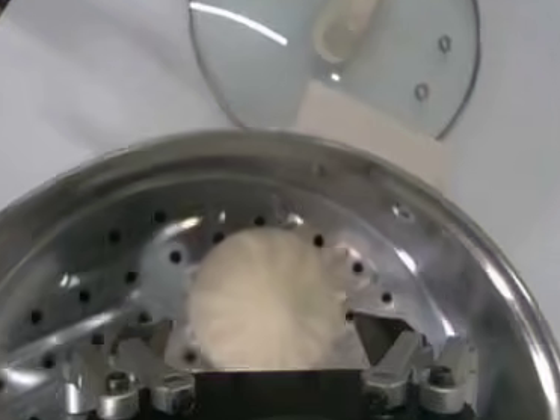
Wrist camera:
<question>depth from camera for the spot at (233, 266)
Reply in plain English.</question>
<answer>Its depth is about 9.1 in.</answer>
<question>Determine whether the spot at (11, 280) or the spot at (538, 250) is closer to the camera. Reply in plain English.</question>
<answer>That would be the spot at (11, 280).</answer>
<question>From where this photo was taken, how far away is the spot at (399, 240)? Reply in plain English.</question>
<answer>Approximately 10.4 in.</answer>
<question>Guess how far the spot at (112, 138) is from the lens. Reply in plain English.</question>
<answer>It's roughly 15.7 in from the lens.</answer>
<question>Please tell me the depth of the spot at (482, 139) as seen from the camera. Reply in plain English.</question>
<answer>Roughly 19.3 in.</answer>
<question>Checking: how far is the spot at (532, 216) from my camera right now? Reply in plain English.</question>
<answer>Approximately 19.6 in.</answer>
